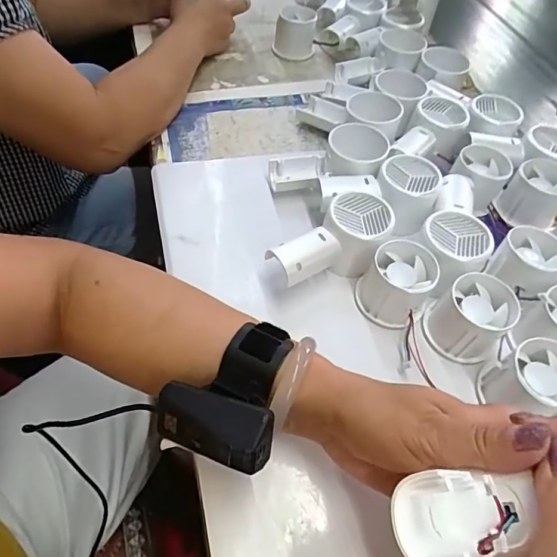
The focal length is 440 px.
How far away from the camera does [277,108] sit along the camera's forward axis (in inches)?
21.10

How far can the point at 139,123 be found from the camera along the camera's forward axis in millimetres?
445

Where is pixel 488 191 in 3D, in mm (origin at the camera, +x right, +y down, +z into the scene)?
(204, -85, 431)

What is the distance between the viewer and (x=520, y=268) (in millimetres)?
365

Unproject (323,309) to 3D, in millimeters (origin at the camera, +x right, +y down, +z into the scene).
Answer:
(38, 26, 373)

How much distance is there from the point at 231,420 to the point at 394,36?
1.790 feet

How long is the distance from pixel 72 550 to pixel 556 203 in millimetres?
576

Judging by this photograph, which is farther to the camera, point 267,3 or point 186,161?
point 267,3

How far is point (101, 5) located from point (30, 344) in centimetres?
52.5

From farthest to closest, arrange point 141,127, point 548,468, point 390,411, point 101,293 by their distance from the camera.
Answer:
point 141,127 → point 101,293 → point 390,411 → point 548,468

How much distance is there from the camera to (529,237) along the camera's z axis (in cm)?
38.5

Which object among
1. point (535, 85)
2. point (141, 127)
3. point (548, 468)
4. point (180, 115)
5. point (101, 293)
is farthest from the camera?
point (535, 85)

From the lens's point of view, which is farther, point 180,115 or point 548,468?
point 180,115

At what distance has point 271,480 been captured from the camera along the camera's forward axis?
0.975ft

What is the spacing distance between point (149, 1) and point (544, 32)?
4.135 ft

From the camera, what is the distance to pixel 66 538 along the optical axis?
1.419 ft

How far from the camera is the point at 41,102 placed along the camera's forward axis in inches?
14.35

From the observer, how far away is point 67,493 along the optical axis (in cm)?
43.3

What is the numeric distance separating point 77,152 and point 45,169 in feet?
0.402

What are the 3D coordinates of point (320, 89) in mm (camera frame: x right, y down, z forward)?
(53, -241, 553)

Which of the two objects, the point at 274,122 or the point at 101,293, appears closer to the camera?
the point at 101,293

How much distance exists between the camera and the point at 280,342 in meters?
0.277

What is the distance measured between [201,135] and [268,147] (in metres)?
0.076
